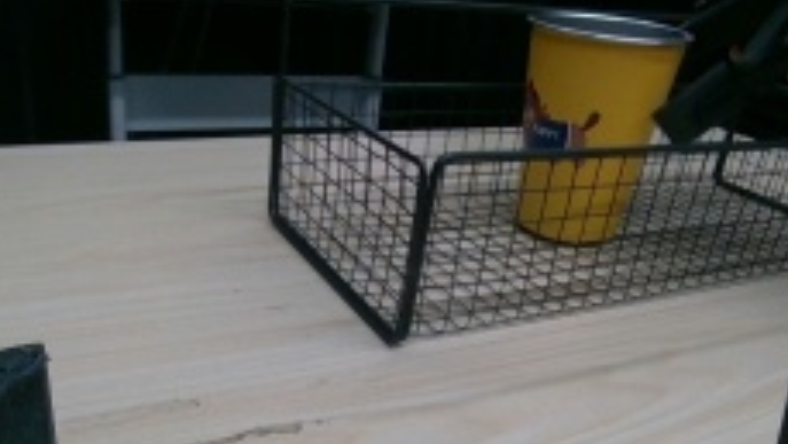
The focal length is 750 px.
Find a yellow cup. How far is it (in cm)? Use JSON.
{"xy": [603, 56], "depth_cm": 36.4}
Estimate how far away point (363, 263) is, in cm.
37.8
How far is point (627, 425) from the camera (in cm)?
27.2
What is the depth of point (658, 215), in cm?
48.6
